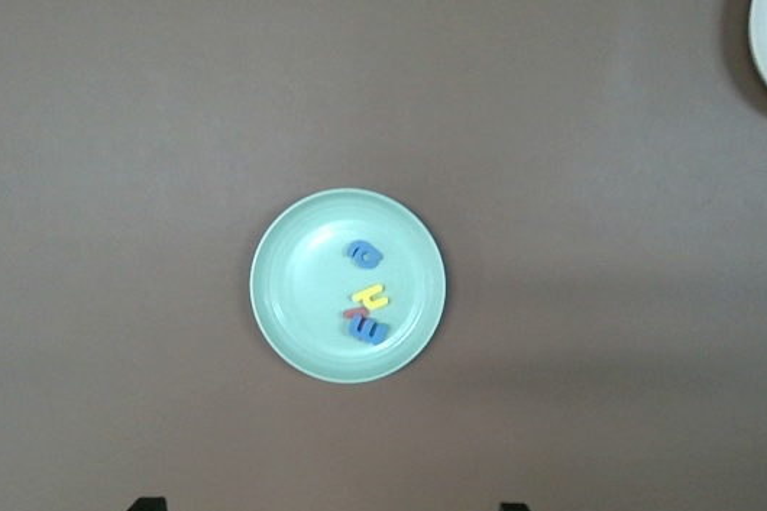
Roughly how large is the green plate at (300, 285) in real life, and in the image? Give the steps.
True span ≈ 20.2 cm
Edge pixels: (249, 285), (446, 285)
Apparent span = 446 - 249 = 197 px
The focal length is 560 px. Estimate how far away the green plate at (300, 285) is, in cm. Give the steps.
Depth = focal length × true span / apparent span = 560 × 20.2 / 197 = 57.4 cm
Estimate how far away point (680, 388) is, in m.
0.62
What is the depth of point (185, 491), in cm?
64.2
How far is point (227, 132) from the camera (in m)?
0.57
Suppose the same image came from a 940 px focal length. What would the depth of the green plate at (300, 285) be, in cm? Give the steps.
Depth = focal length × true span / apparent span = 940 × 20.2 / 197 = 96.4 cm
